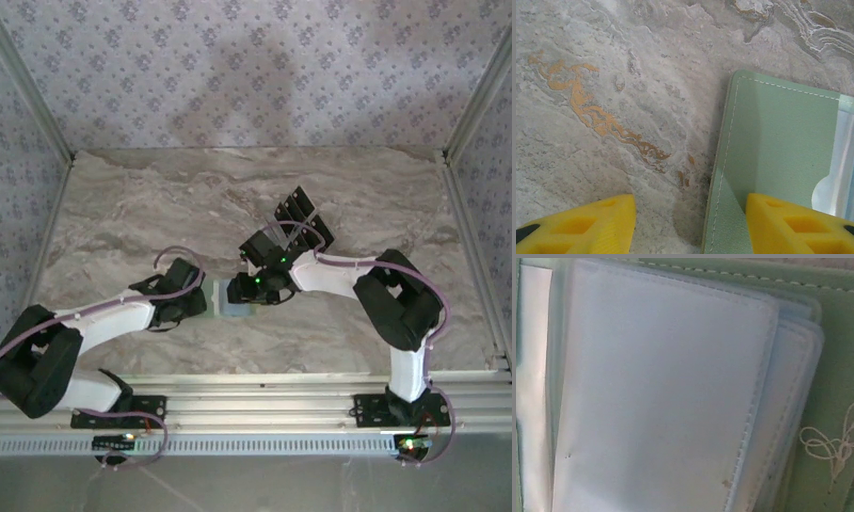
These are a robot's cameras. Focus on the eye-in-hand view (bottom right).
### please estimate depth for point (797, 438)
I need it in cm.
8.9

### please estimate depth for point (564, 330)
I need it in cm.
10.8

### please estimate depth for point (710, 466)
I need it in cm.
8.8

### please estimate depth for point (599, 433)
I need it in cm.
9.8

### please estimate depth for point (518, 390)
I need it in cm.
12.3

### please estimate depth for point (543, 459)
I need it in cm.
12.8

